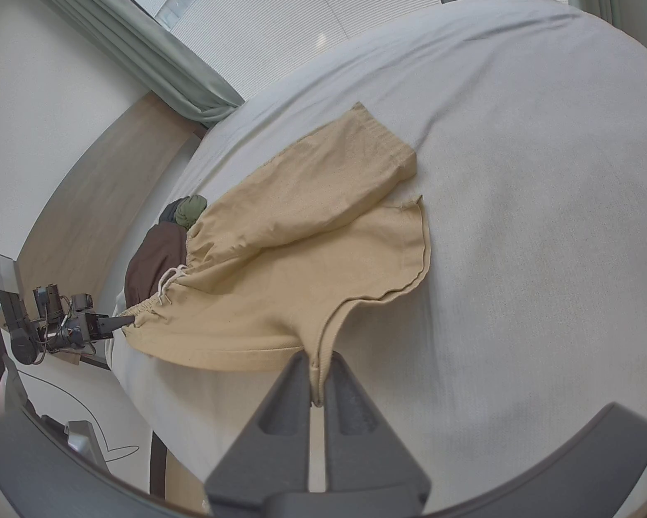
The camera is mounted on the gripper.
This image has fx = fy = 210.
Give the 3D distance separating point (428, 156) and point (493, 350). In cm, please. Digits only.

20.7

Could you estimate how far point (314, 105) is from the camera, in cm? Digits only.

44.9

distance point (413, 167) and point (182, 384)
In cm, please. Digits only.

45.4

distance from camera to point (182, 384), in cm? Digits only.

28.3

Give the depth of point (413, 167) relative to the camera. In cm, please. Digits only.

21.5

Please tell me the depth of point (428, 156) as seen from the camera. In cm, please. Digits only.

21.9

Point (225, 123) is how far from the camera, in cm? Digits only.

97.7

